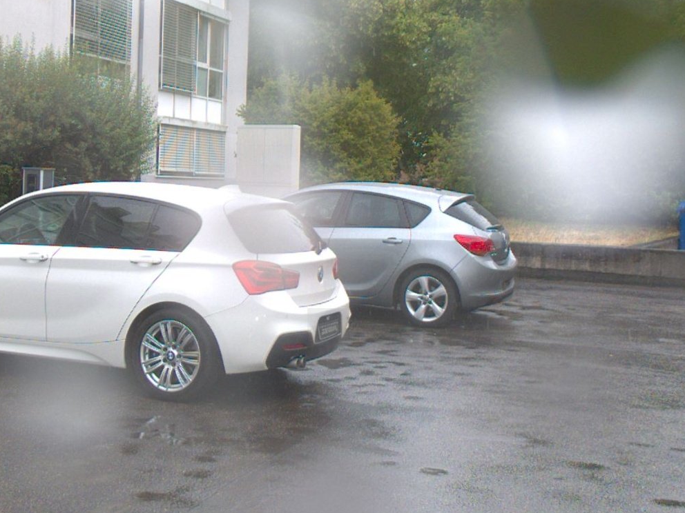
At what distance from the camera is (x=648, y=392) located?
9013 millimetres

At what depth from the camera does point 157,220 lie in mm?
7668

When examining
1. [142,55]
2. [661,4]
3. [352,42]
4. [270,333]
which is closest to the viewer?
[270,333]

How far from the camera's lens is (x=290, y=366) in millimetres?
7783

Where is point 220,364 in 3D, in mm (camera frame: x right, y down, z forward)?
(-834, 705, 7641)

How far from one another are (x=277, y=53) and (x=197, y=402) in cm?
3490

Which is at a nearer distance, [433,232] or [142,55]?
[433,232]

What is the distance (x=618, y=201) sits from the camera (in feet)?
83.9

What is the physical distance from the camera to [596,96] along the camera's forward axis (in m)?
25.0

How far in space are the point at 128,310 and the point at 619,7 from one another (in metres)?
19.7

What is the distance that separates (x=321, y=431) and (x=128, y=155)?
945cm

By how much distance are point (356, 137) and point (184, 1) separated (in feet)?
19.5

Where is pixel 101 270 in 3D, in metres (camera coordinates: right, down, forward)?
(-1.72, 0.10, 7.83)

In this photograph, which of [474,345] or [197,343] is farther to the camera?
[474,345]

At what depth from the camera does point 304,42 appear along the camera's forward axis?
132 ft

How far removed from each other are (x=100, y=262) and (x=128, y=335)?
1.78 ft

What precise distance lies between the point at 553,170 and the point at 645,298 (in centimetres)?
920

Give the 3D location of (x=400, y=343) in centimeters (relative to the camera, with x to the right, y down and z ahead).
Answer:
(55, 80, 1097)

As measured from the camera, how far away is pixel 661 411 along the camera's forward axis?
8.07 meters

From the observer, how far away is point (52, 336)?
8.00 m

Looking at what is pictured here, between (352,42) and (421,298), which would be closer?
(421,298)

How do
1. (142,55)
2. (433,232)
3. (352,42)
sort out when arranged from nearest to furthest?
1. (433,232)
2. (142,55)
3. (352,42)

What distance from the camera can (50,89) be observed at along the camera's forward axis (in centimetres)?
1504
